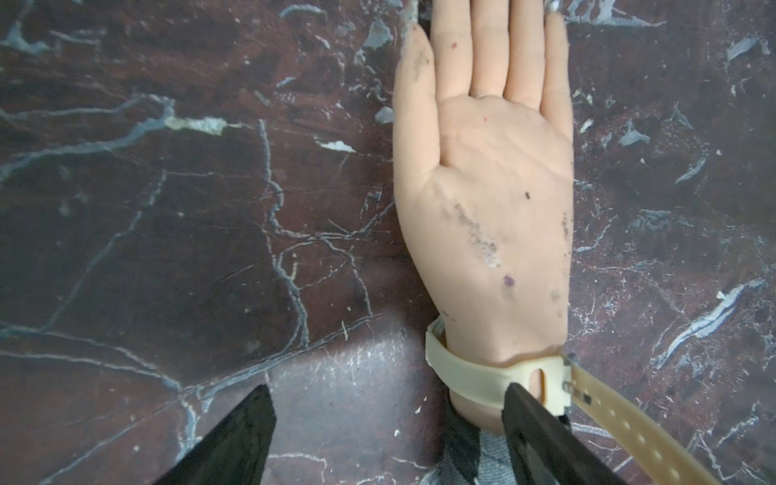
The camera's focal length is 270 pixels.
Operator: Estimate the camera's range to the beige strap at pixel 664,458.
Options: 24 centimeters | 13 centimeters | 7 centimeters
Robot: 7 centimeters
Operator: left or right of the gripper, the beige strap at pixel 664,458?
Options: right | left
Robot: right
